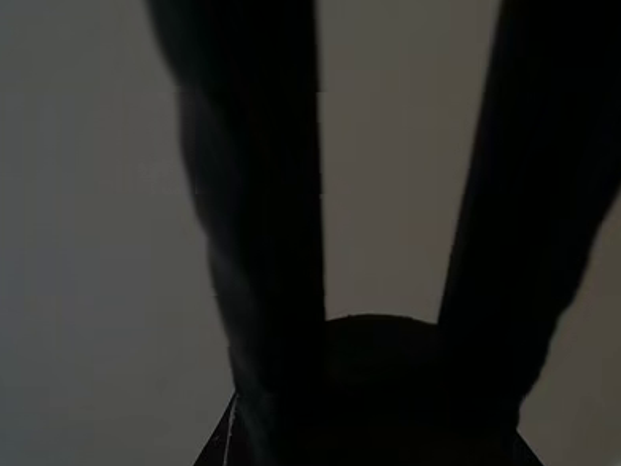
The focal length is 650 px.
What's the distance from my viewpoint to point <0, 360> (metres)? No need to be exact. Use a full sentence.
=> The estimated depth of point <0, 360> from the camera is 0.32 metres.
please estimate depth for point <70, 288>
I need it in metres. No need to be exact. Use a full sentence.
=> From where the picture was taken, point <70, 288> is about 0.30 metres away.
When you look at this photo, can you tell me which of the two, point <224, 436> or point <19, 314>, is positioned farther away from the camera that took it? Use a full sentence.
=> Measured from the camera, the farther of point <224, 436> and point <19, 314> is point <19, 314>.
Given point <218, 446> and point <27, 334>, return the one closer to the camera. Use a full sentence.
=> Between point <218, 446> and point <27, 334>, the one closer to the camera is point <218, 446>.
